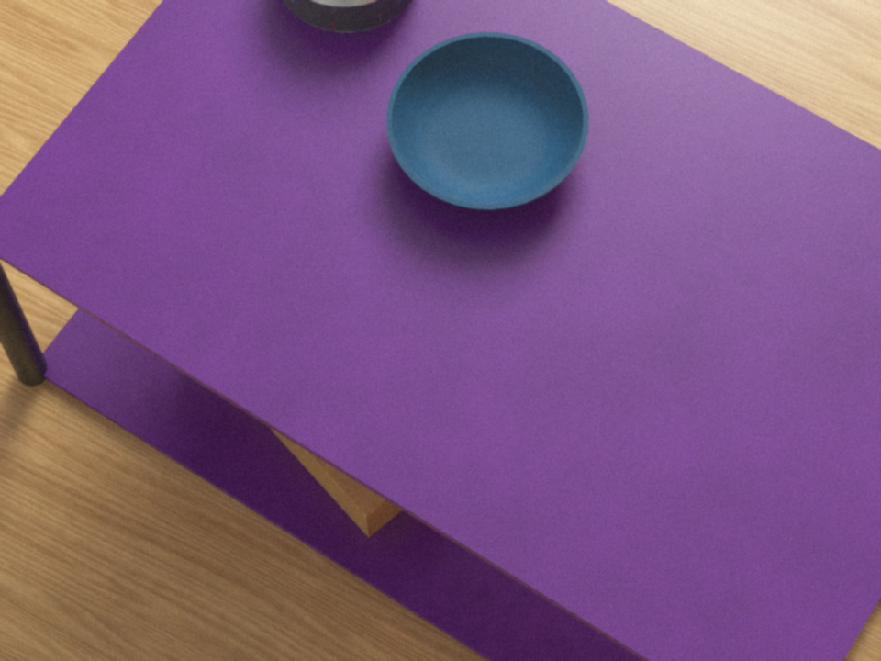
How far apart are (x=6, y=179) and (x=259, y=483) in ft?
0.89

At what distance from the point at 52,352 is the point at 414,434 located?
319 mm

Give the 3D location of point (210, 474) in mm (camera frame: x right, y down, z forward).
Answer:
(-139, 87, 1298)

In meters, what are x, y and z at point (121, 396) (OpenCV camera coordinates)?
(-0.196, 0.040, 1.319)

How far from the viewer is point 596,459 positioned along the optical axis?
3.621ft

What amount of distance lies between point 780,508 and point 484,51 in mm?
301

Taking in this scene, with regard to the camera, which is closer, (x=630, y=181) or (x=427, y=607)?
(x=630, y=181)

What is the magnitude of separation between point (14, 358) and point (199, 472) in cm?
13.0

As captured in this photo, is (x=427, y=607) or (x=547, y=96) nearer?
(x=547, y=96)

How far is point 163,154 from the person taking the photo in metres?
1.18

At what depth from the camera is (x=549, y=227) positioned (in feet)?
3.80

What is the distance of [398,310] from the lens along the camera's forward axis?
1139 mm

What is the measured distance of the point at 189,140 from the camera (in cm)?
118.3

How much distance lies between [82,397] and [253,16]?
0.881 feet

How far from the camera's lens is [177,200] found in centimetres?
116.8

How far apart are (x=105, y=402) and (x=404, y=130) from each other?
0.930 feet

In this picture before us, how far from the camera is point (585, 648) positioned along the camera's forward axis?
4.103ft

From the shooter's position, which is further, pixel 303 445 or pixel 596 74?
pixel 596 74

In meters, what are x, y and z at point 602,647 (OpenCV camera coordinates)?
(0.094, 0.185, 1.251)

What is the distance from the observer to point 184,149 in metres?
1.18

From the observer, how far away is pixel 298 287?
114.5cm
